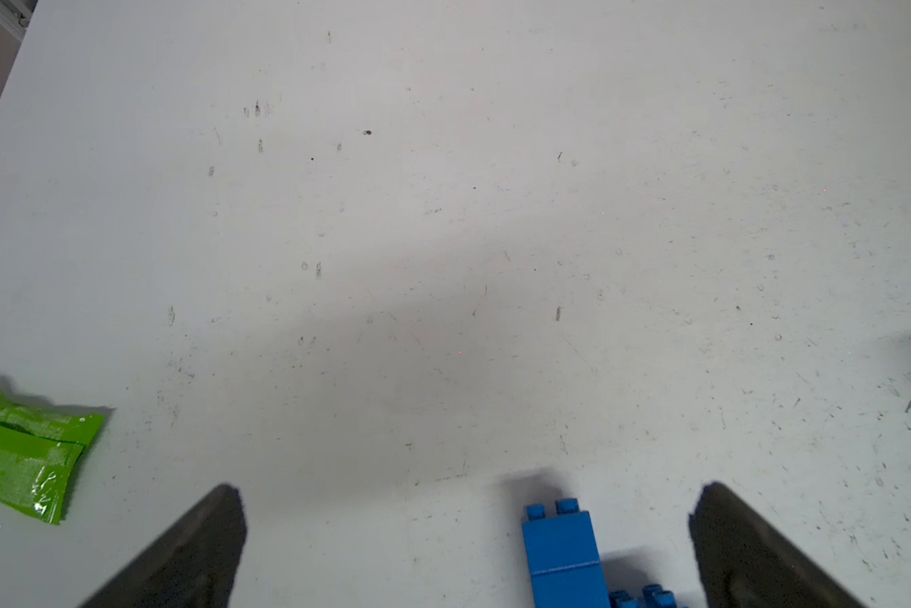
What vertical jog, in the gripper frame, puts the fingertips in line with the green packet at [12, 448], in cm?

12.1cm down

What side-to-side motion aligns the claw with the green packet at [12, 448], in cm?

25.1cm to the left

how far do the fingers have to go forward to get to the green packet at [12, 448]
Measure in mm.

117mm

